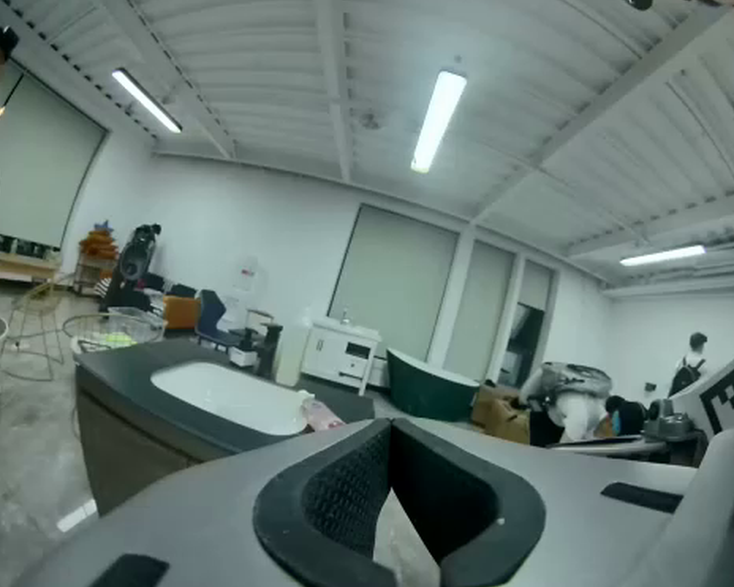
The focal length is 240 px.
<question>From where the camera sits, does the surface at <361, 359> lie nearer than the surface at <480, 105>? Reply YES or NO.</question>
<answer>NO</answer>
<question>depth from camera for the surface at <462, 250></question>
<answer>345 cm</answer>
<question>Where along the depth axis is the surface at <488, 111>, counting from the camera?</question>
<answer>162 cm</answer>
